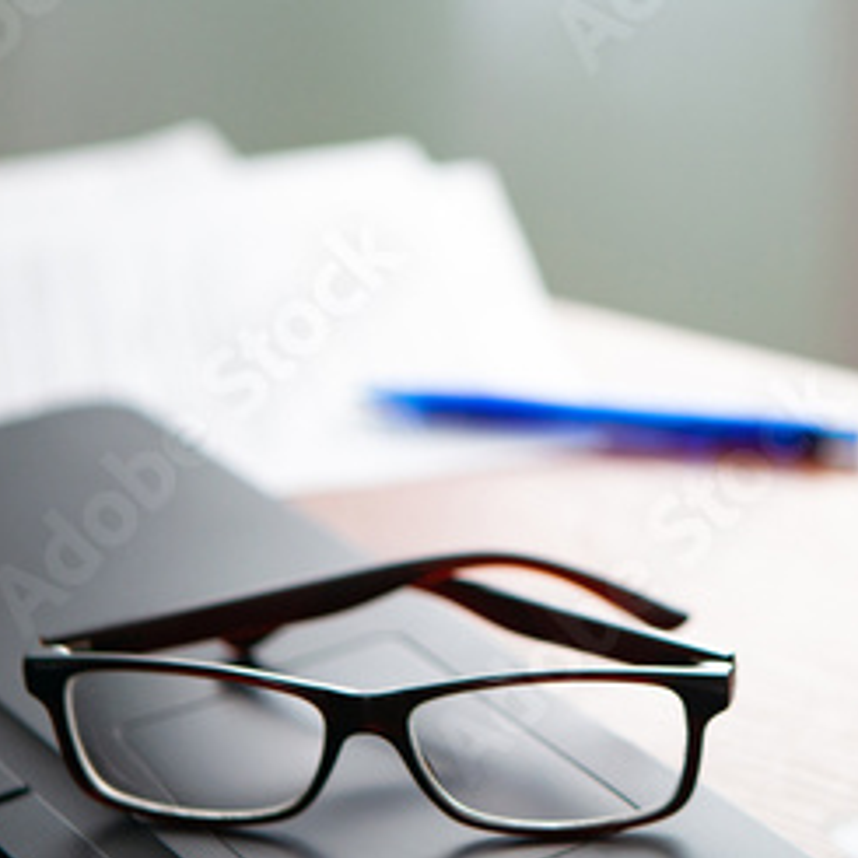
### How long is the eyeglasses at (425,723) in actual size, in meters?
0.137 meters

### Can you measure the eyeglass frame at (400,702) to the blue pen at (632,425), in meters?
0.245 meters

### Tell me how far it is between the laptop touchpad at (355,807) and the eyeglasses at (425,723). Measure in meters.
0.032 meters

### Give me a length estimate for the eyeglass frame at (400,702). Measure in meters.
0.145 meters

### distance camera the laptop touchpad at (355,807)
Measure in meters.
0.591 meters

